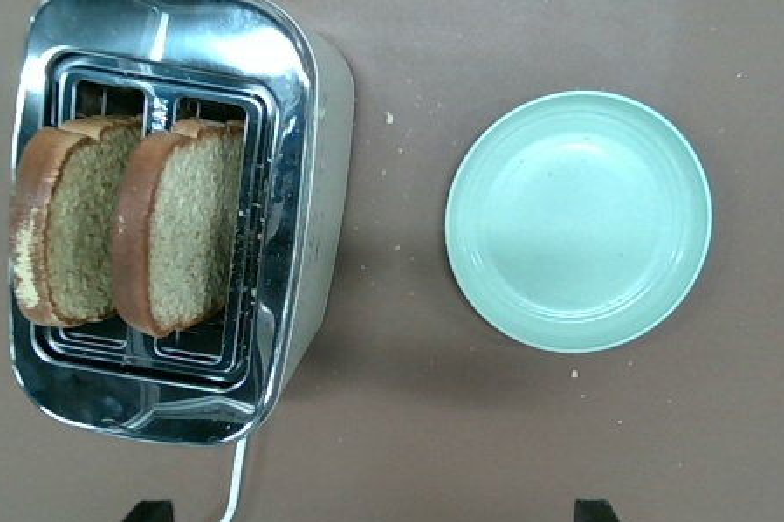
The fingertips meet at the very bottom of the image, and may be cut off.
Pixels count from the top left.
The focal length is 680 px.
Operator question: how far should I jog the arm left/right and up/down to center on the mint-green plate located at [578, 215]?
Answer: Right 132 millimetres, up 64 millimetres.
How much further along its pointing direction must the tool tip go to reach the level of the bread slice located at [74, 163]?
Answer: 159 millimetres.
Determine whether the bread slice located at [74, 163] is positioned to the right of the gripper in the frame. Reply YES or NO.
Answer: NO.
To aim at the toaster, where should the TCP go, across and up or down?
Answer: Left 116 millimetres, up 151 millimetres.
What's the approach distance from the fingertips to the toaster?
Answer: 180 millimetres.
How far must the end effector move forward until its tips are level with the mint-green plate?
Answer: 365 millimetres.
